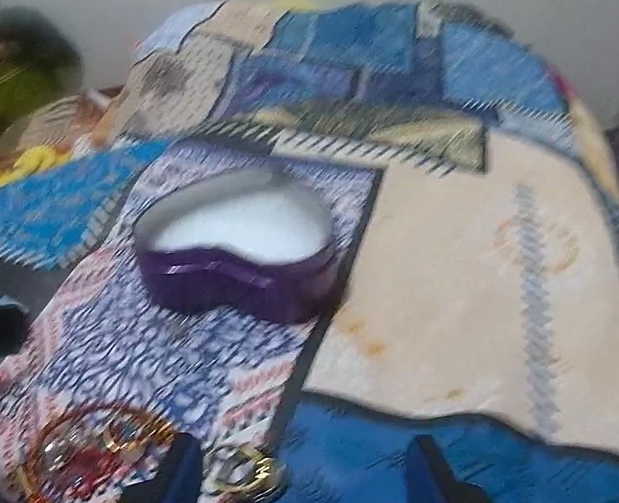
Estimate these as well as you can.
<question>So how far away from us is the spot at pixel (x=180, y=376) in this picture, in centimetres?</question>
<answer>18.0 centimetres.</answer>
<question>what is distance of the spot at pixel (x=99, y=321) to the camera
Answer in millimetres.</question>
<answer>210 millimetres.</answer>
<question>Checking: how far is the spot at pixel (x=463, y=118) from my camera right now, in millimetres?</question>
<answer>381 millimetres.</answer>
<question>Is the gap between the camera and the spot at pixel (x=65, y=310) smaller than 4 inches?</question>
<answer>No.</answer>
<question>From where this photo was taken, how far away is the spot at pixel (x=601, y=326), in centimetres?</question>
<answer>19.9 centimetres.</answer>
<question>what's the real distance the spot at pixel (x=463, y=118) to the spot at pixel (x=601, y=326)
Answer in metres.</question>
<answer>0.241 metres.</answer>
